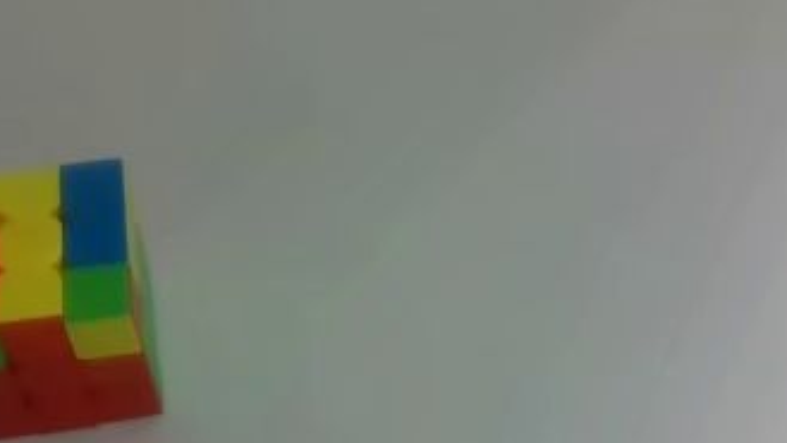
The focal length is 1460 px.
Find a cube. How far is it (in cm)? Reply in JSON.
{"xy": [41, 295], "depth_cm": 39.8}
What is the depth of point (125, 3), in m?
0.54
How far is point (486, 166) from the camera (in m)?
0.49
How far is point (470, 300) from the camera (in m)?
0.46
